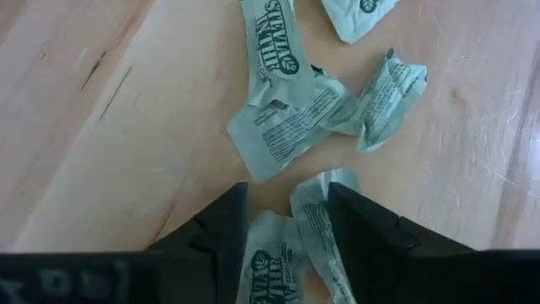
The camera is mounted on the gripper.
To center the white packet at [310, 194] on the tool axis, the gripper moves 0.6 centimeters right and 0.1 centimeters up.
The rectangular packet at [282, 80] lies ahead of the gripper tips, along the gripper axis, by 1.4 centimeters.
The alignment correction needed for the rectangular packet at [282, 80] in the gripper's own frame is 0.5 centimeters left and 4.4 centimeters up.
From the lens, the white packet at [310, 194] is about 11.0 centimeters away.
